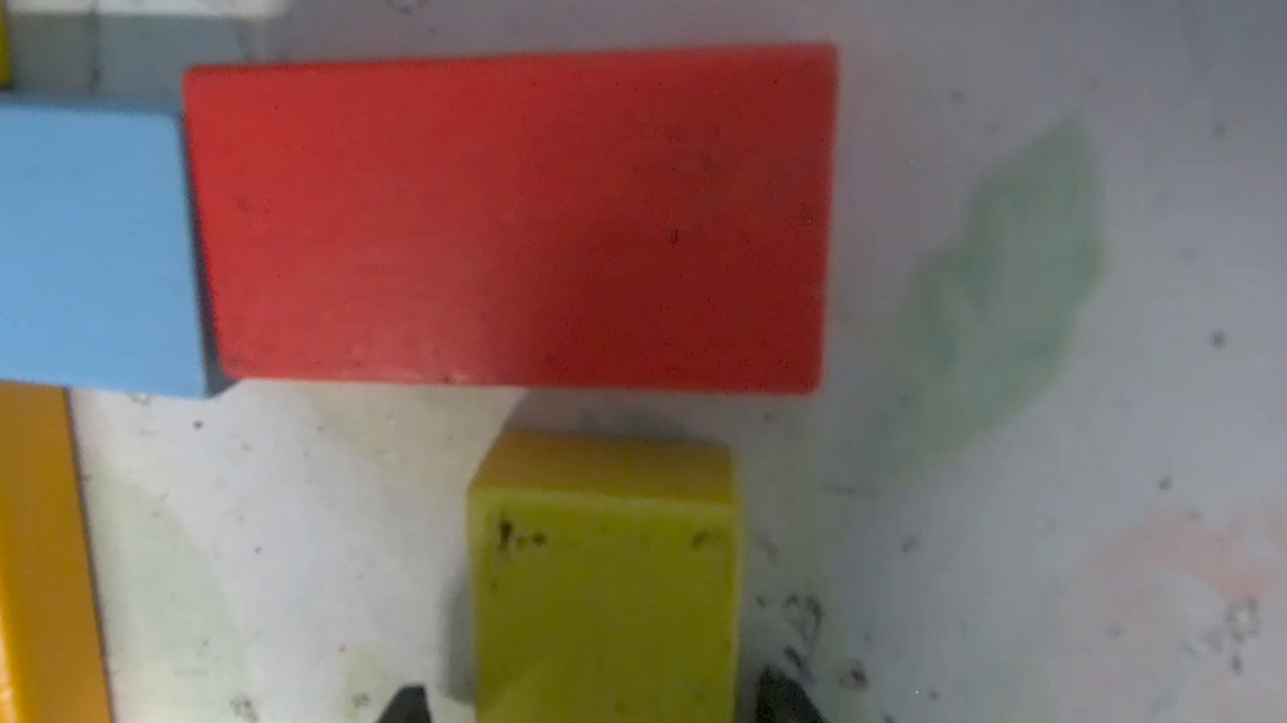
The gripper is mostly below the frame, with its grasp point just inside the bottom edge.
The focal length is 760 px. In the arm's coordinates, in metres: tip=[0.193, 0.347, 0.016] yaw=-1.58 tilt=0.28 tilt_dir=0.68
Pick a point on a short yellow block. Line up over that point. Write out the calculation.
Short yellow block: at (607, 577)
Going straight down, the gripper lands at: (577, 706)
Offset right in the image ≈ 0.005 m
Offset up in the image ≈ 0.024 m
Image right, in the arm's axes = (cos(yaw), sin(yaw)) = (cos(-1.58), sin(-1.58)) = (-0.009, -1.000)
Image up, in the arm's axes = (-sin(yaw), cos(yaw)) = (1.000, -0.009)
Move = offset right × image right + offset up × image up = 0.005 × (-0.009, -1.000) + 0.024 × (1.000, -0.009) = (0.024, -0.005) m
Goal = tip + move = (0.193, 0.347) + (0.024, -0.005) = (0.217, 0.342) m
Distance to move = √(0.024² + (-0.005)²) = 0.025 m
Lined up already (within 0.02 m)? 0.025 ≥ 0.02, so no
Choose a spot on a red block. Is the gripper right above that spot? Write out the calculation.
Red block: at (518, 220)
Going straight down, the gripper lands at: (577, 706)
Offset right in the image ≈ -0.004 m
Offset up in the image ≈ 0.060 m
Image right, in the arm's axes = (cos(yaw), sin(yaw)) = (cos(-1.58), sin(-1.58)) = (-0.009, -1.000)
Image up, in the arm's axes = (-sin(yaw), cos(yaw)) = (1.000, -0.009)
Move = offset right × image right + offset up × image up = -0.004 × (-0.009, -1.000) + 0.060 × (1.000, -0.009) = (0.060, 0.003) m
Goal = tip + move = (0.193, 0.347) + (0.060, 0.003) = (0.253, 0.350) m
Distance to move = √(0.060² + 0.003²) = 0.060 m
Lined up (within 0.02 m)? 0.060 ≥ 0.02, so no
